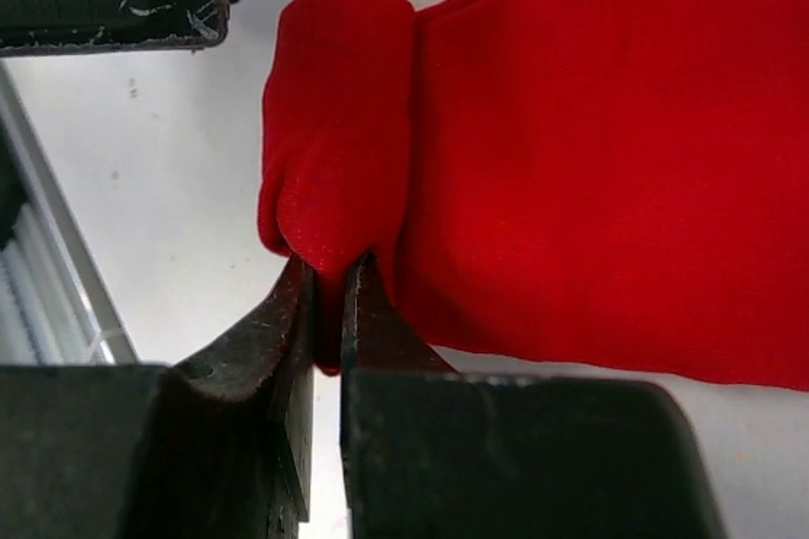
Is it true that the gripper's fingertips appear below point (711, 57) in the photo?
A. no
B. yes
B. yes
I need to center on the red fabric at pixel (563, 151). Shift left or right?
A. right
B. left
A. right
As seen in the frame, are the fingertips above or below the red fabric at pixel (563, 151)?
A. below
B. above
A. below
